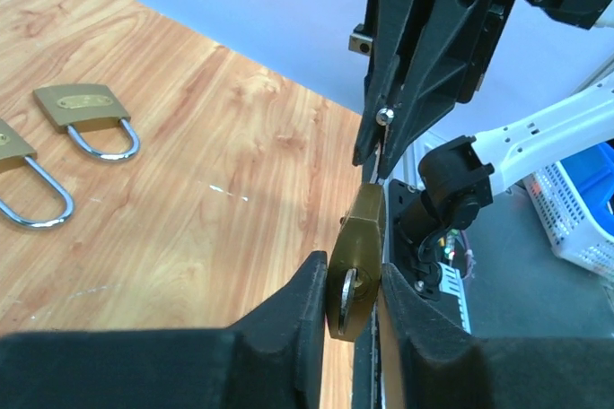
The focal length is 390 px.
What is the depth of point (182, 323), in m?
0.321
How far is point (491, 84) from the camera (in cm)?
69.9
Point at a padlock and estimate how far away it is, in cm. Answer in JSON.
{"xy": [360, 251], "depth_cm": 12.1}
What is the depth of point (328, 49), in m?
0.668
